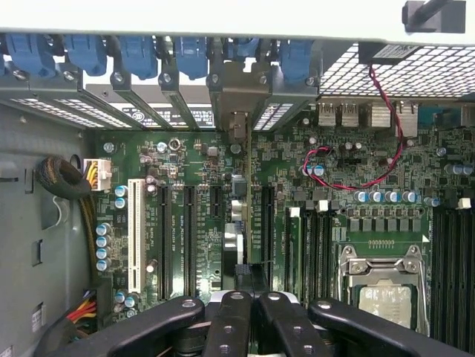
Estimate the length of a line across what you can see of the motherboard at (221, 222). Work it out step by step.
Physical span ≈ 27.6 cm
Edge pixels: (98, 222), (436, 222)
Span in pixels = 436 − 98 = 338 px
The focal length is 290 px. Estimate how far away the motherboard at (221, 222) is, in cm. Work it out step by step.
Depth = focal length × physical span ÷ span in pixels = 290 × 27.6 ÷ 338 = 23.7 cm
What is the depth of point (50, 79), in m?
0.121
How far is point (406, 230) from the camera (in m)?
0.239
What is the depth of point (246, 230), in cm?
17.5
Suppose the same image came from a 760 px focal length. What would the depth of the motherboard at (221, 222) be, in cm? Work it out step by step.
Depth = focal length × physical span ÷ span in pixels = 760 × 27.6 ÷ 338 = 62.1 cm
